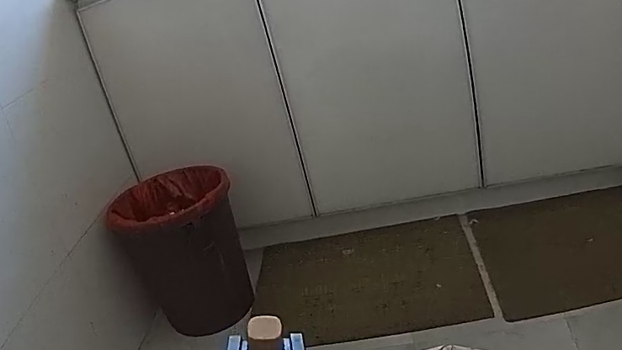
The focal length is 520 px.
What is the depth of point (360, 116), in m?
1.092
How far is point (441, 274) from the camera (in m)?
1.051
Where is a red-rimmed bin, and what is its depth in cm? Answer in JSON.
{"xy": [174, 226], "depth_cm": 94.6}
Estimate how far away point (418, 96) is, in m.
1.048
